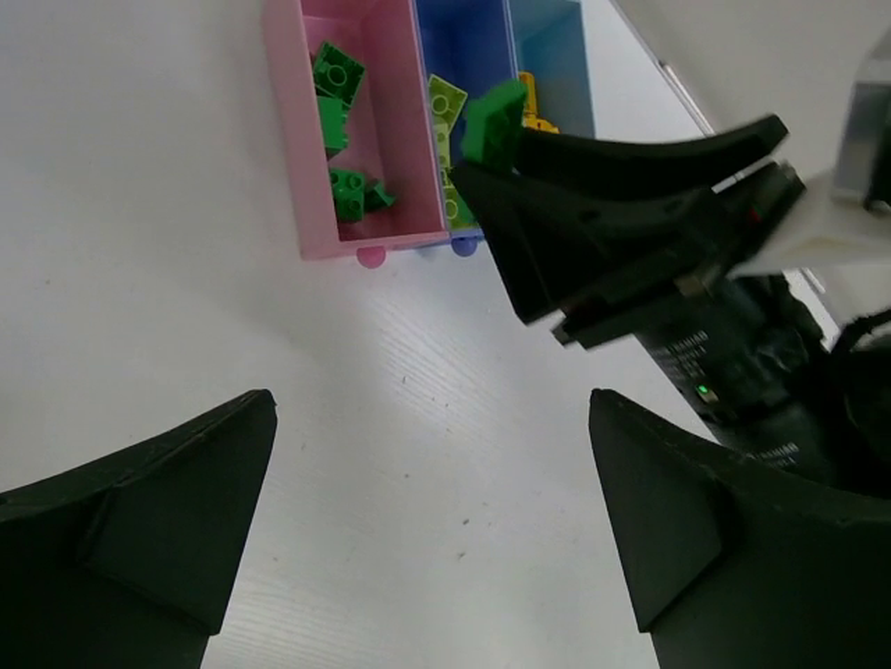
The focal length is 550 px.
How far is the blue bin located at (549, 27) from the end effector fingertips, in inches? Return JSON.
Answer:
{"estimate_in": 15.6}
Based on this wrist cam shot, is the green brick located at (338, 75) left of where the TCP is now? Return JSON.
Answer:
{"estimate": true}
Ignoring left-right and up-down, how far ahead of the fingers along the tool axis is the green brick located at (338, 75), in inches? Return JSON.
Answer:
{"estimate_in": 11.1}
